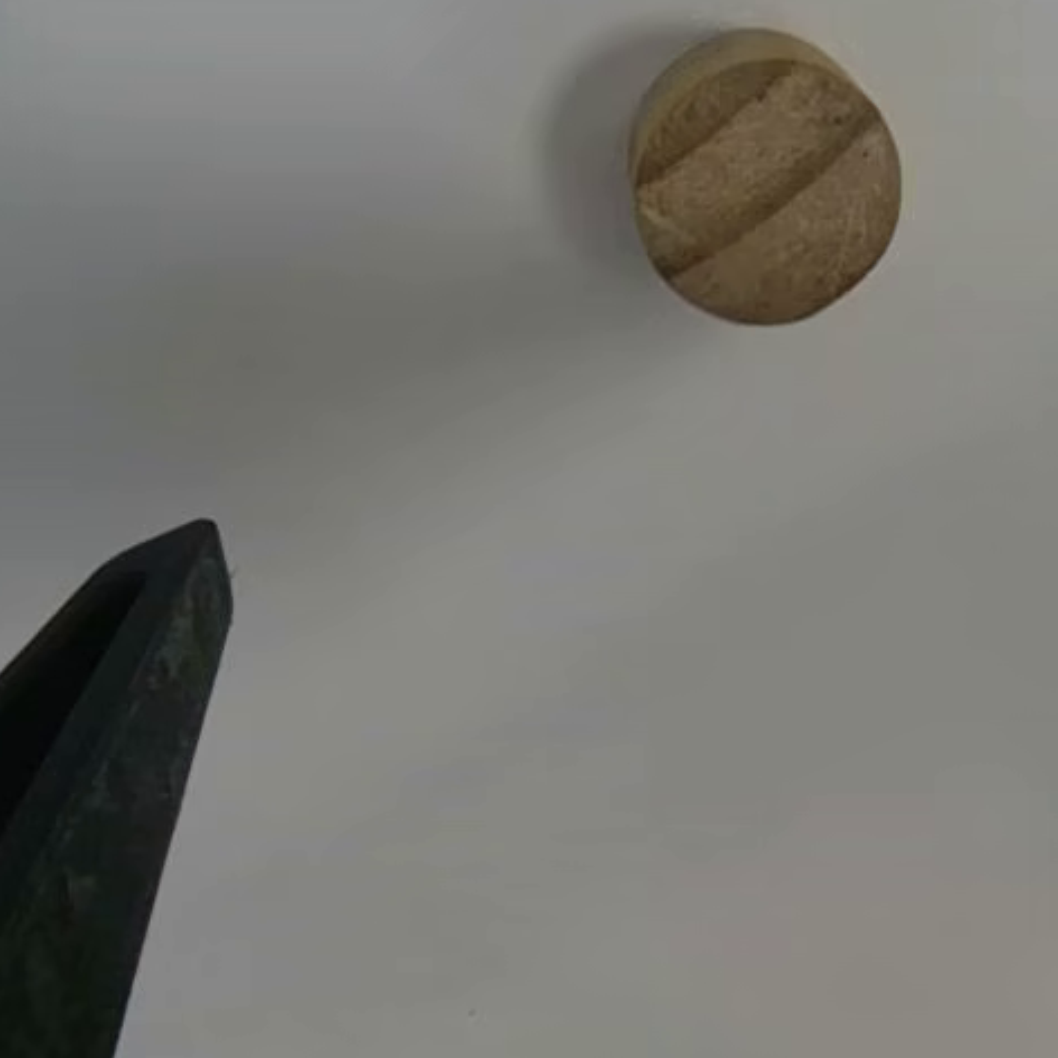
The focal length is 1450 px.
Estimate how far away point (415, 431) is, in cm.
20.8
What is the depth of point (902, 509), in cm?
21.7
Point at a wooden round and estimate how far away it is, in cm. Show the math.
Pixel: (763, 151)
Edges: (659, 81), (857, 279)
Apparent size = sqrt((857 - 659)**2 + (279 - 81)**2) = 280 px
Actual size ~ 3.3 cm
Distance = focal length * actual size / apparent size = 1450 * 3.3 / 280 = 17.1 cm
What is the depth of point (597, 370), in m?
0.204
